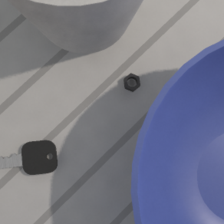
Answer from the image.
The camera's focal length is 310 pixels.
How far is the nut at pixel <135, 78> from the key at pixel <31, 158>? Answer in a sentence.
The actual distance between the nut at pixel <135, 78> and the key at pixel <31, 158> is close to 80 mm.

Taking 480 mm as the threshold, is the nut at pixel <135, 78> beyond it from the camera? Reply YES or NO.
NO

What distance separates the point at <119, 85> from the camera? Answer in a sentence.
Looking through the camera, the point at <119, 85> is about 197 mm away.

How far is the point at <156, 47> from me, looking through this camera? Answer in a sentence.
The estimated depth of the point at <156, 47> from the camera is 201 mm.

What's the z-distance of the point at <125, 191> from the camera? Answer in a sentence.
The point at <125, 191> has a depth from the camera of 188 mm.

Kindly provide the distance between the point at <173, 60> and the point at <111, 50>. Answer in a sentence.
The distance of the point at <173, 60> from the point at <111, 50> is about 41 mm.

